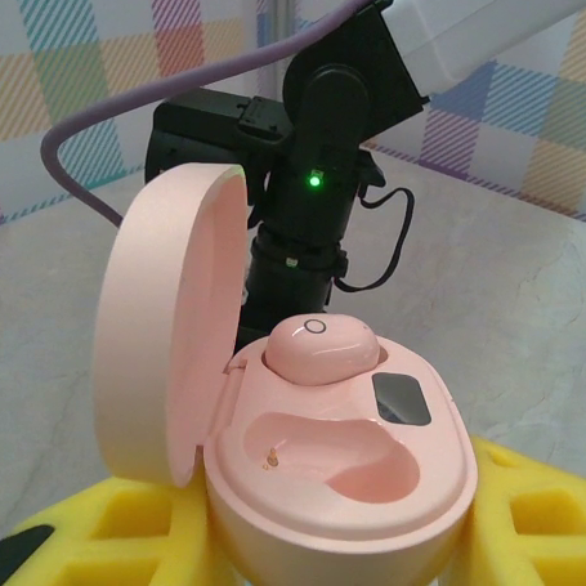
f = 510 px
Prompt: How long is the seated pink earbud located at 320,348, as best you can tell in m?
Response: 0.021 m

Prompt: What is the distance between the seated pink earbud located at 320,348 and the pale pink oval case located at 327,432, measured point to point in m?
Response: 0.017 m

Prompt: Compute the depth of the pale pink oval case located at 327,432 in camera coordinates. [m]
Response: 0.074 m

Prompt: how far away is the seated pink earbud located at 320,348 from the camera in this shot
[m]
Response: 0.087 m

